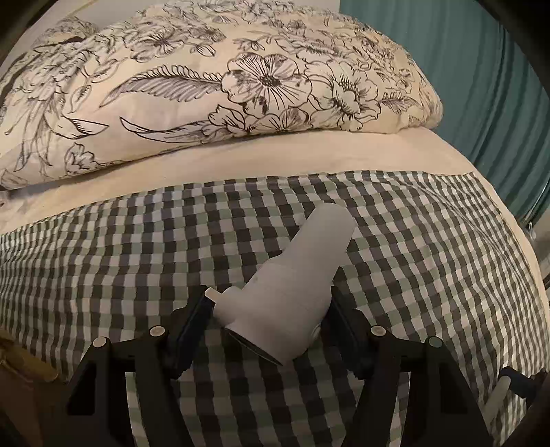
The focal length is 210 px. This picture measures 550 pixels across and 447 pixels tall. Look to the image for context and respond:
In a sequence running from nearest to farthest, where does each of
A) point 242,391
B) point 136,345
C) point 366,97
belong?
point 136,345
point 242,391
point 366,97

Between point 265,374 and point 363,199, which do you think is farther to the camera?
point 363,199

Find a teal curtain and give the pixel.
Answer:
(488, 86)

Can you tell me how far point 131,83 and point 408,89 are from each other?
1.450 feet

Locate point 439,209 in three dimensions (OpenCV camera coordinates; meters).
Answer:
(0.175, -0.027, 0.161)

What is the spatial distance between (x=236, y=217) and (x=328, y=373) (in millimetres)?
124

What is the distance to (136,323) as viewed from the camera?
0.345ft

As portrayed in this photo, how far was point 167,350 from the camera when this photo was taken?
2.61 inches

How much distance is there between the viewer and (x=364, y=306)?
0.120 meters

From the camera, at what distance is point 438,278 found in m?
0.126

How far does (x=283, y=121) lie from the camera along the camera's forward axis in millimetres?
223

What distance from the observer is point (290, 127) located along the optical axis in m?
0.236

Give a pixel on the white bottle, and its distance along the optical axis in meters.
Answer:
(296, 285), 0.092 meters

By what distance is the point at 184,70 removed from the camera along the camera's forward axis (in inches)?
6.28

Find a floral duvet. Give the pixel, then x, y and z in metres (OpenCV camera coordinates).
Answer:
(206, 86), at (-0.062, -0.155, 0.173)

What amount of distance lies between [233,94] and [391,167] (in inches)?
7.86

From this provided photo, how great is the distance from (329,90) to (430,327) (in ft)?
0.885

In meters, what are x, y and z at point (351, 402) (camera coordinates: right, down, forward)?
(0.048, 0.093, 0.084)

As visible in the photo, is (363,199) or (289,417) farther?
(363,199)

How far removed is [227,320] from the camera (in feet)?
0.276
